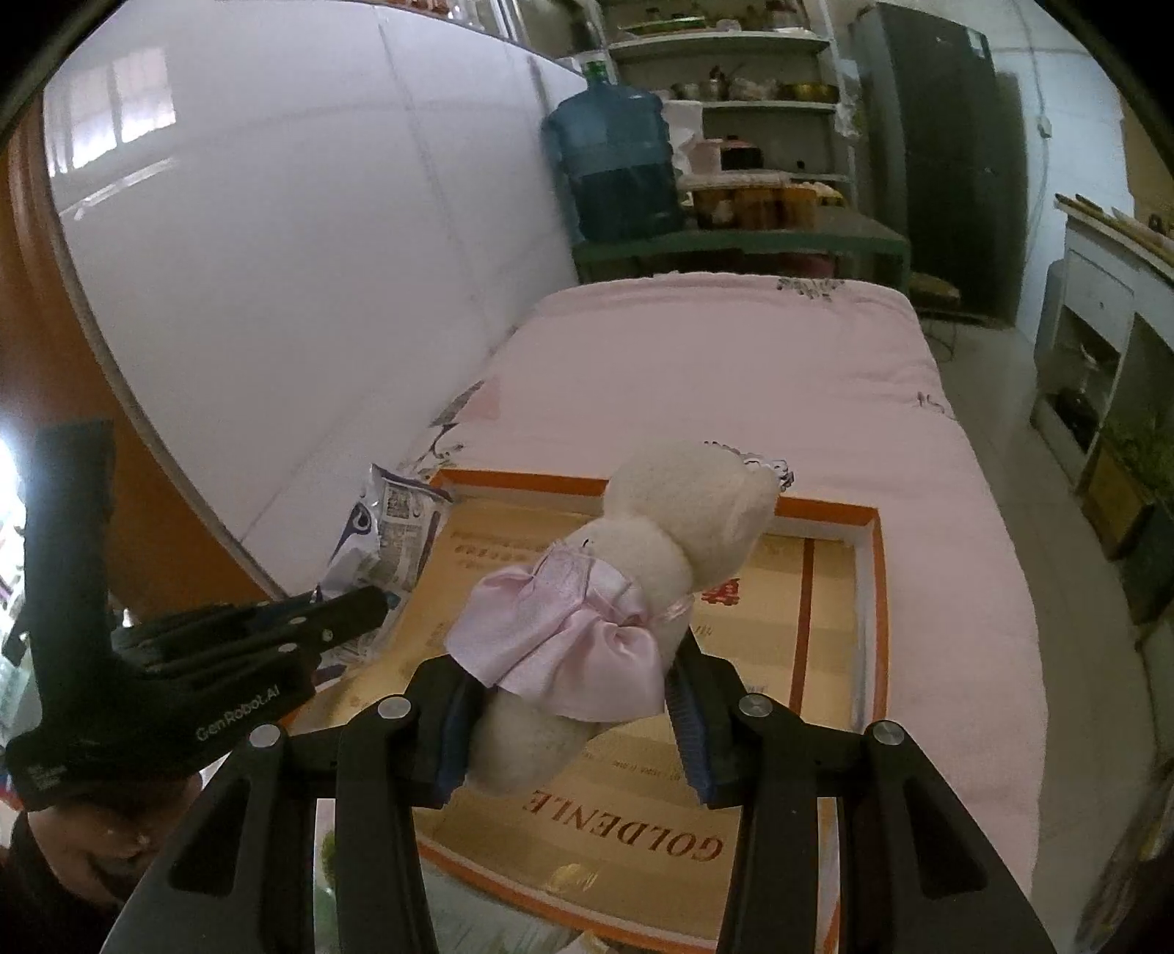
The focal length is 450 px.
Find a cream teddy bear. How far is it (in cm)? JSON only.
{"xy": [572, 641], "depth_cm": 8.5}
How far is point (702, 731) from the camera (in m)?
0.070
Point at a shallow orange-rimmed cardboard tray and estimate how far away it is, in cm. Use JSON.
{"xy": [617, 853], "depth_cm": 15.3}
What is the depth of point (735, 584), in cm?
23.8
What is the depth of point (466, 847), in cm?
16.4
